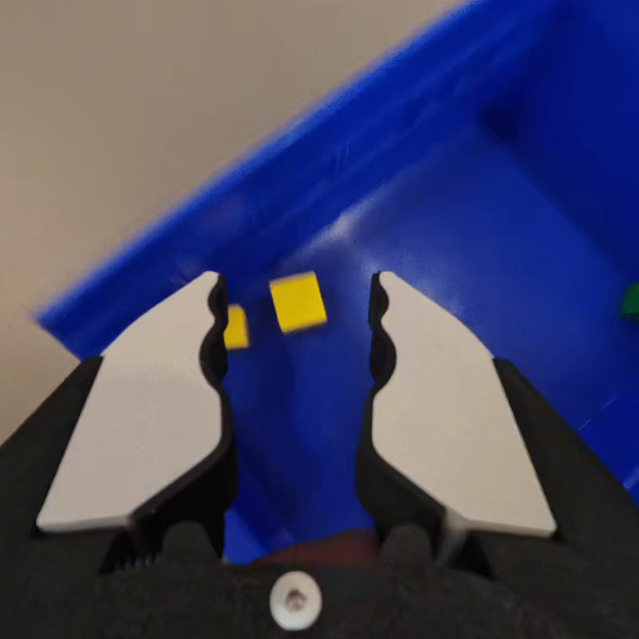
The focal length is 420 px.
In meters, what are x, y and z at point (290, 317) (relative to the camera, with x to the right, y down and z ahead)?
(-0.016, -0.002, 0.225)

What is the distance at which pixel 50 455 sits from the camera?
69 mm

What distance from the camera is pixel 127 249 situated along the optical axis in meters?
0.14

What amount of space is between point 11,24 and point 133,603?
1.149 ft

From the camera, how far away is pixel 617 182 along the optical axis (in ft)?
0.79

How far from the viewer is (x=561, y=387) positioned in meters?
0.26

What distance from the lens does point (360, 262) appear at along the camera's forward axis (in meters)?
0.26

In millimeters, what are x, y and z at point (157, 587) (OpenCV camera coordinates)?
(-19, 32, 50)

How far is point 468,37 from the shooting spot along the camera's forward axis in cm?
18.1

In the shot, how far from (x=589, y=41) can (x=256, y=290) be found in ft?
0.69

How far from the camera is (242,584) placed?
5.1cm

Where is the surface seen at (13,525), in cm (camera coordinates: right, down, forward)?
(-4.4, 2.9, 5.9)

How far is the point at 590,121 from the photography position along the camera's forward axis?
0.763 feet

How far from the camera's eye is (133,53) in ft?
0.85
